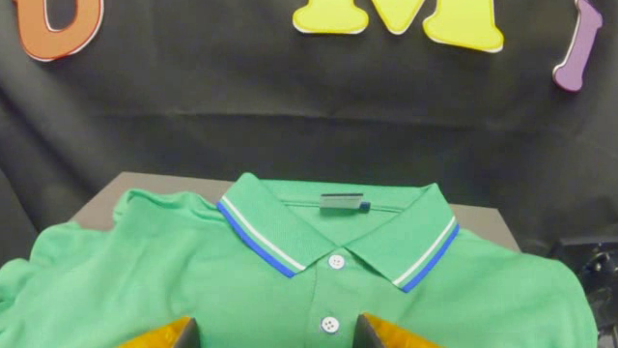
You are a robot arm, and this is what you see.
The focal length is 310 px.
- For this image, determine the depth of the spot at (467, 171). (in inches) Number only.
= 23.8
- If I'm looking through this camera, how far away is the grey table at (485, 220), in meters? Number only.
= 0.228
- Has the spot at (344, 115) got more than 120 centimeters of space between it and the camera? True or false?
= false
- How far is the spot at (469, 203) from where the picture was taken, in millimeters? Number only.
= 656
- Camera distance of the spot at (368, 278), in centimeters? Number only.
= 16.1
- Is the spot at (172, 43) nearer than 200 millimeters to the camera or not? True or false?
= false
